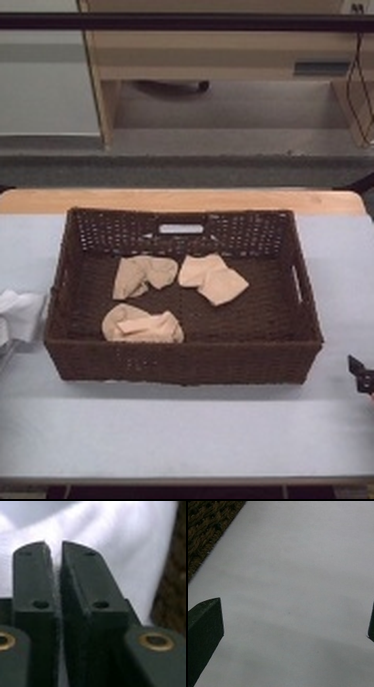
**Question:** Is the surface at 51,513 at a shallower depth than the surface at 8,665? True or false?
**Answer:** false

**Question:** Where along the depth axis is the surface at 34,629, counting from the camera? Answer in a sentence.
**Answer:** Measured from the camera, the surface at 34,629 is 0.080 meters away.

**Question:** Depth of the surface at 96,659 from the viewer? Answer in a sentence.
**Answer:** The depth of the surface at 96,659 is 0.082 meters.

